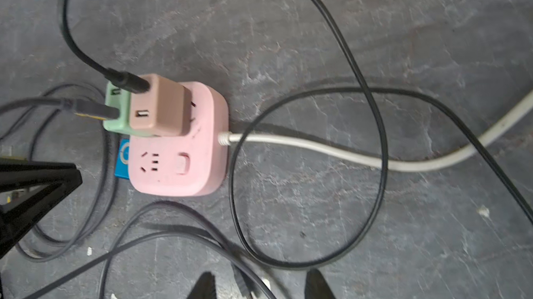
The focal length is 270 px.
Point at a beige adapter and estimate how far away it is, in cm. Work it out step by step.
Position in the image: (161, 108)
Edges: (130, 102), (190, 108)
Span in the image = √((190 − 130)² + (108 − 102)²) = 60 px
Actual span ≈ 4.6 cm
Distance = focal length × actual span / span in the image = 270 × 4.6 / 60 = 20.7 cm
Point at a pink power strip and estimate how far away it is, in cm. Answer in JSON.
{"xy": [176, 166], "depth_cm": 22.8}
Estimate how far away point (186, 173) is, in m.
0.226
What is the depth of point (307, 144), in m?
0.214
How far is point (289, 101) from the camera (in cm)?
23.2
